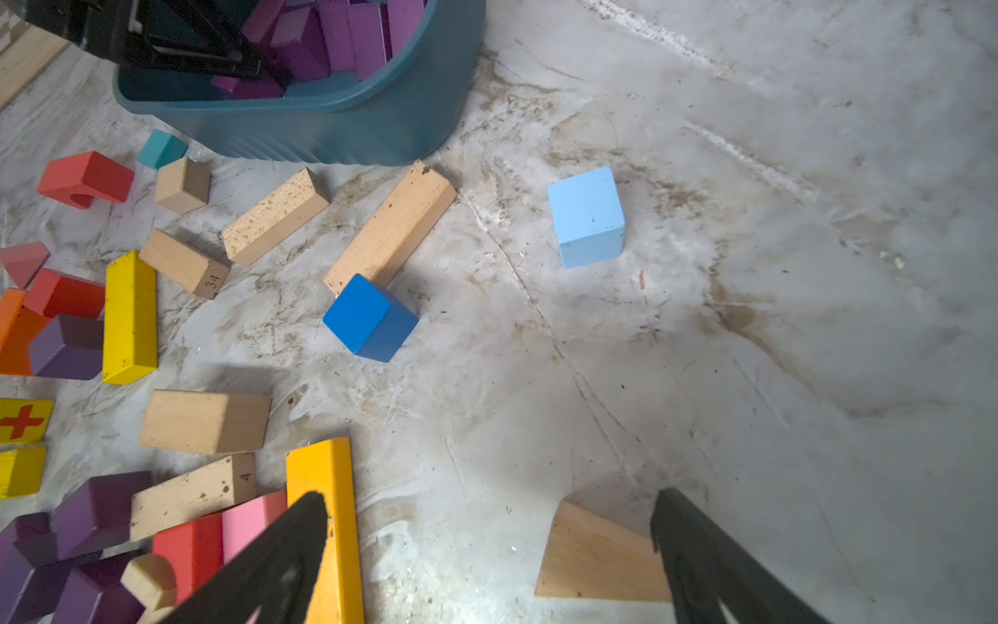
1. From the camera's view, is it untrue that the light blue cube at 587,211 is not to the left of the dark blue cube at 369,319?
no
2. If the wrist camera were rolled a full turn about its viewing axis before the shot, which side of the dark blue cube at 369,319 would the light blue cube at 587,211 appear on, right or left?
right
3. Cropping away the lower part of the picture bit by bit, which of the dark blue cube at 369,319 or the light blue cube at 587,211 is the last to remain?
the light blue cube
